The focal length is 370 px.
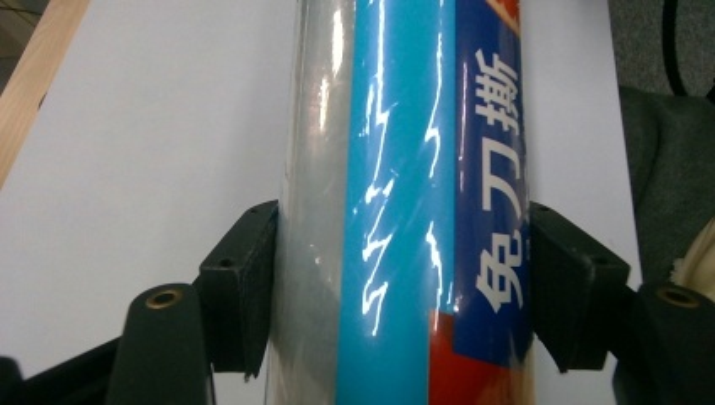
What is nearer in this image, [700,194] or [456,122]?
[456,122]

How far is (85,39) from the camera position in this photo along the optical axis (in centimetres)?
37.2

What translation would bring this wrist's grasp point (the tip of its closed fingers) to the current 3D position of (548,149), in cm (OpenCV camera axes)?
(11.3, -4.0, 12.0)

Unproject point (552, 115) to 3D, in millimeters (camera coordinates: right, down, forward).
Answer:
(129, -57, 239)

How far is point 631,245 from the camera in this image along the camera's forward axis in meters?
0.20

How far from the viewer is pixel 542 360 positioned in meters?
0.20

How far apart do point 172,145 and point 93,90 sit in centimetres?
12.4

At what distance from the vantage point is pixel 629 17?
32.61 inches

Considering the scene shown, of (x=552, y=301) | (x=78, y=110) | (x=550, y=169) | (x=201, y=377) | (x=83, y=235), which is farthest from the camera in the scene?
(x=78, y=110)

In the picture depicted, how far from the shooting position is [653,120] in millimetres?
284

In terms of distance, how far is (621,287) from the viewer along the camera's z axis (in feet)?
0.21

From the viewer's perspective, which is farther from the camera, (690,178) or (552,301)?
(690,178)

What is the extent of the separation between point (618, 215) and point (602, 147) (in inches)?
1.73

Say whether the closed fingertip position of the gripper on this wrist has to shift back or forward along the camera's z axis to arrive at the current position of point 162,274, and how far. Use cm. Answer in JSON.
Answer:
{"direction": "forward", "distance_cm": 14.8}

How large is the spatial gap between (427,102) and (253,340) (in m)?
0.06

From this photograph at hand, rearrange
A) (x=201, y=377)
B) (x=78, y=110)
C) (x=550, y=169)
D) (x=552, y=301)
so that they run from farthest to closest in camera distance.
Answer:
(x=78, y=110) > (x=550, y=169) > (x=552, y=301) > (x=201, y=377)

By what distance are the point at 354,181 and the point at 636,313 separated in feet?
0.18

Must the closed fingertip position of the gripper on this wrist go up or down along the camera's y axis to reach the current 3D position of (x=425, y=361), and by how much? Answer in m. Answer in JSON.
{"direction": "down", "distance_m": 0.019}

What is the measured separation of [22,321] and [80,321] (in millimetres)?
51

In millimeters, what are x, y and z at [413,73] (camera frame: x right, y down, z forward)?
(11, -24, 68)

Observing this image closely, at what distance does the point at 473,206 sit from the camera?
0.211 ft

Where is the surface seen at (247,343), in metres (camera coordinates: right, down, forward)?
(-0.021, 0.028, 0.071)

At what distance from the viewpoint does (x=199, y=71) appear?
1.056 ft

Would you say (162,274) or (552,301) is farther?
(162,274)

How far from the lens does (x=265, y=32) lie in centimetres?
32.1

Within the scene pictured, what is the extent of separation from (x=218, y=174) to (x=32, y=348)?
0.18 m

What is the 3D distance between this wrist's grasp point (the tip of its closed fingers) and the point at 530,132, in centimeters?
17.1
